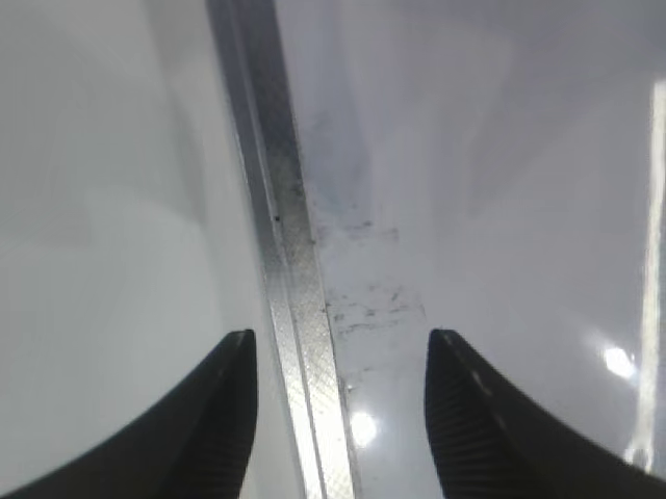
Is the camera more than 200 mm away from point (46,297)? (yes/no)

No

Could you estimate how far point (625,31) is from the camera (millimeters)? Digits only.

155

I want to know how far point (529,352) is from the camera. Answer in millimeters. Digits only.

178

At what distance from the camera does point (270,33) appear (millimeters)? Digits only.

137

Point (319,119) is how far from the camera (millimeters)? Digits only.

144

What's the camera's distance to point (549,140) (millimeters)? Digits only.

159

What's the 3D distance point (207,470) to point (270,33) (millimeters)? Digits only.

106

